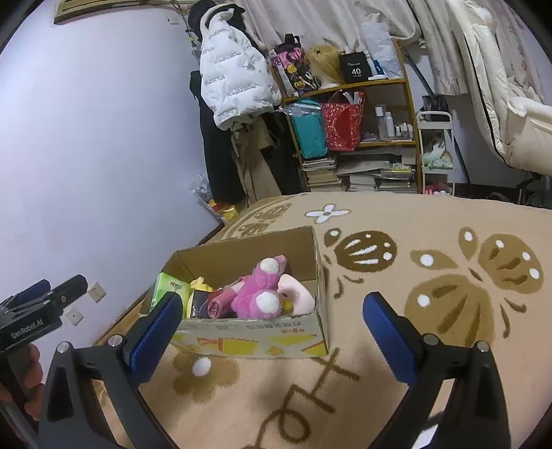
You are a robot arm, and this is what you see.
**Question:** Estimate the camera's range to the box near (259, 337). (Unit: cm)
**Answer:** It's 21.8 cm away.

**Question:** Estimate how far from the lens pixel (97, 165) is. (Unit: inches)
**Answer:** About 32.1 in.

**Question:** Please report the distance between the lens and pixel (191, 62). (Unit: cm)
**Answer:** Around 115.6 cm.

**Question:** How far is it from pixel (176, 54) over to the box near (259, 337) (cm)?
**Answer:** The distance is about 170.0 cm.

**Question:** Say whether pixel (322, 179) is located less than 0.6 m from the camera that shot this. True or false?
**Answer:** False

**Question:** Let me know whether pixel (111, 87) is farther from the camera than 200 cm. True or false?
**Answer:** False

